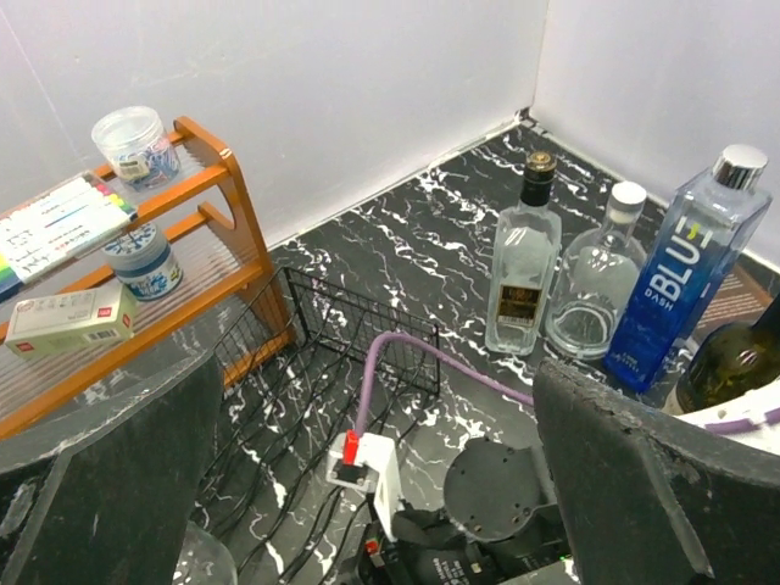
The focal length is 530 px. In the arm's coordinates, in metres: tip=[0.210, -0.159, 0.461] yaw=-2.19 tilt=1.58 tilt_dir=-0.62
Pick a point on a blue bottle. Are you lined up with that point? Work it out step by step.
Blue bottle: at (719, 206)
Going straight down, the gripper lands: below the picture
Gap right in the picture ≈ 0.273 m
Gap up in the picture ≈ 0.255 m
Picture right, in the arm's axes = (cos(yaw), sin(yaw)) = (cos(-2.19), sin(-2.19)) = (-0.580, -0.814)
Picture up, in the arm's axes = (-sin(yaw), cos(yaw)) = (0.814, -0.580)
Move = gap right × picture right + gap up × picture up = 0.273 × (-0.580, -0.814) + 0.255 × (0.814, -0.580) = (0.049, -0.370) m
Goal = tip + move = (0.210, -0.159) + (0.049, -0.370) = (0.259, -0.529) m
Length of the move = √(0.049² + (-0.370)²) = 0.373 m
Lined up (within 0.02 m)? 0.373 ≥ 0.02, so no
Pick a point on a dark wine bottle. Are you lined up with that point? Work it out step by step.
Dark wine bottle: at (745, 358)
Going straight down, the gripper lands: below the picture
Gap right in the picture ≈ 0.281 m
Gap up in the picture ≈ 0.151 m
Picture right, in the arm's axes = (cos(yaw), sin(yaw)) = (cos(-2.19), sin(-2.19)) = (-0.580, -0.814)
Picture up, in the arm's axes = (-sin(yaw), cos(yaw)) = (0.814, -0.580)
Move = gap right × picture right + gap up × picture up = 0.281 × (-0.580, -0.814) + 0.151 × (0.814, -0.580) = (-0.040, -0.316) m
Goal = tip + move = (0.210, -0.159) + (-0.040, -0.316) = (0.170, -0.475) m
Length of the move = √((-0.040)² + (-0.316)²) = 0.319 m
Lined up (within 0.02 m)? 0.319 ≥ 0.02, so no
